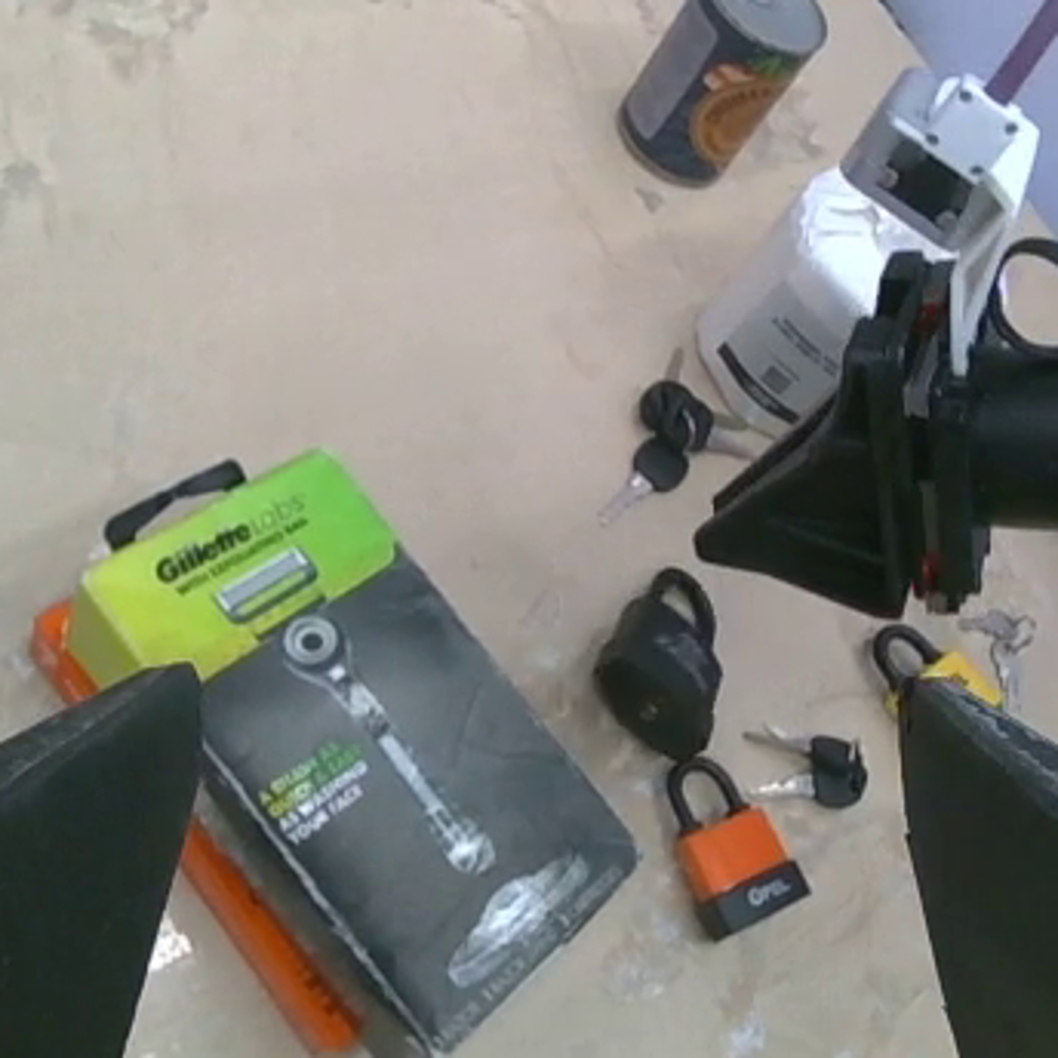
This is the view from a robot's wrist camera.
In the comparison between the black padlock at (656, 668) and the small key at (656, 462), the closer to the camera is the black padlock.
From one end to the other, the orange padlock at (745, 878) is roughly 0.07 metres.
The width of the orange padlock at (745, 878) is 0.04 metres.
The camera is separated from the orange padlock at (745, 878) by 0.48 metres.
